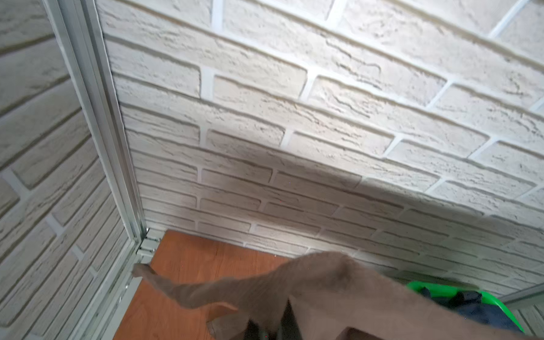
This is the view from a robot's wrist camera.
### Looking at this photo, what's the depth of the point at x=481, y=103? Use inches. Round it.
12 inches

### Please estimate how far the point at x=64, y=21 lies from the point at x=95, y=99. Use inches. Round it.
4 inches

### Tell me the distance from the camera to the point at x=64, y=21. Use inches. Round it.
10 inches

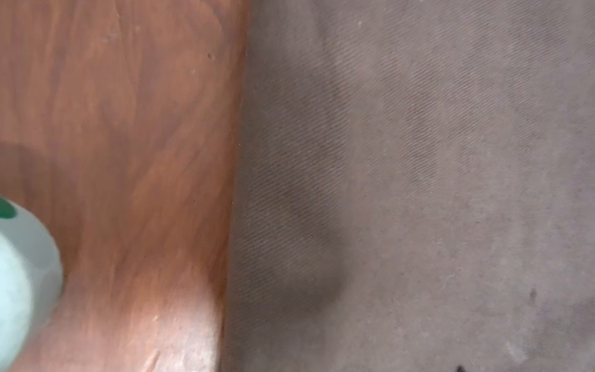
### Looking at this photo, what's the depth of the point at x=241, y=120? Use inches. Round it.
5 inches

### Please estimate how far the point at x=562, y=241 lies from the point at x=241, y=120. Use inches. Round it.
7 inches

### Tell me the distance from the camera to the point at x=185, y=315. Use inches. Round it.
5 inches

